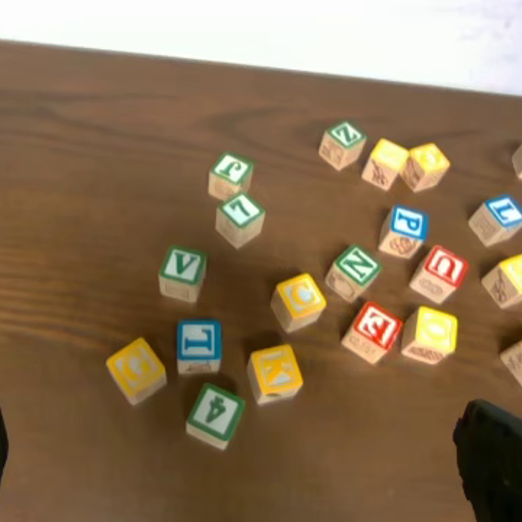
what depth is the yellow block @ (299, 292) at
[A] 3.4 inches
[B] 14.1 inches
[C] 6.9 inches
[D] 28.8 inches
B
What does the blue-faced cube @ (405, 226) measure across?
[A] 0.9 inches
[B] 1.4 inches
B
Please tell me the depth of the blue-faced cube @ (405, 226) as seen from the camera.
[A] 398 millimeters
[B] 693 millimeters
A
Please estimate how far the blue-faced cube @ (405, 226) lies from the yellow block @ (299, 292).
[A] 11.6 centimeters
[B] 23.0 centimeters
A
